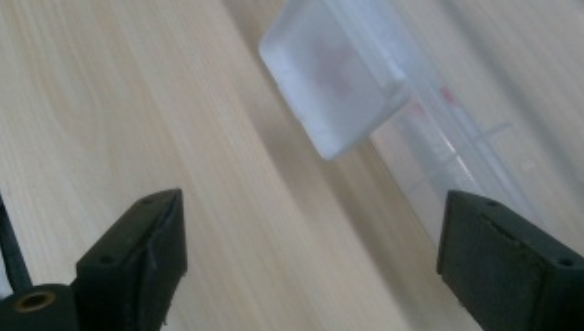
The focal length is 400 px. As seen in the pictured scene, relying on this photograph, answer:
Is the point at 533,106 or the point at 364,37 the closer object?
the point at 364,37

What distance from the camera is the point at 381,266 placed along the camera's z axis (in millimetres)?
220

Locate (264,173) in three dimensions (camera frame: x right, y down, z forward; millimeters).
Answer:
(-16, 5, 234)

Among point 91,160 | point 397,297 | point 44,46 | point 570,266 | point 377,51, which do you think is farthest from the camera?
point 44,46

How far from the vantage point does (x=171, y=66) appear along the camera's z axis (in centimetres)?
25.3

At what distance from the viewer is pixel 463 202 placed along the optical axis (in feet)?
0.31

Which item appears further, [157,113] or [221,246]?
[157,113]

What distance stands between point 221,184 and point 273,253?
0.05 meters

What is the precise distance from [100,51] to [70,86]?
3.0cm

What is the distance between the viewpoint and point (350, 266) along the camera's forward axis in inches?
8.67

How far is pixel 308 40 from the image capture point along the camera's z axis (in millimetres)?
182

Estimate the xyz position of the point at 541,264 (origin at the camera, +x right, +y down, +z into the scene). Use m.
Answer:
(0.044, 0.018, 0.070)

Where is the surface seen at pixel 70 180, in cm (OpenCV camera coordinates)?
(-13.6, 0.9, 23.5)

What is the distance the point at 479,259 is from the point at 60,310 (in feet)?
0.27

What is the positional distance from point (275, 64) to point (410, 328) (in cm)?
15.5

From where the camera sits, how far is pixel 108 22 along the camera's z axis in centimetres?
26.2

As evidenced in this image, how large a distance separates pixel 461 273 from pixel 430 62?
0.18 meters

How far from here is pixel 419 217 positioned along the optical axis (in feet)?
0.74

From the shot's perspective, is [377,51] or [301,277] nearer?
[377,51]

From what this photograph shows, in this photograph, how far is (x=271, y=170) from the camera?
0.23 meters

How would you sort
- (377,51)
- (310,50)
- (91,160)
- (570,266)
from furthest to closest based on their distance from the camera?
(91,160) > (310,50) > (377,51) > (570,266)

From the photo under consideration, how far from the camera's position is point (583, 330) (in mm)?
69
